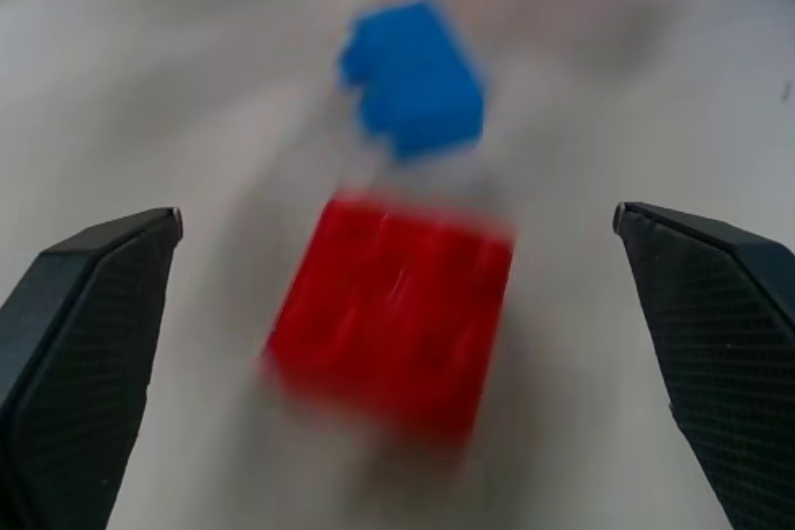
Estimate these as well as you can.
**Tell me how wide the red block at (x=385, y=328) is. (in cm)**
3.1 centimetres

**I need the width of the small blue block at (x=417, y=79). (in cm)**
2.3 centimetres

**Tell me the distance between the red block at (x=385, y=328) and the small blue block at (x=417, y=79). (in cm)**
5.2 centimetres

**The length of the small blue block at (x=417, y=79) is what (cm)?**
3.3 centimetres

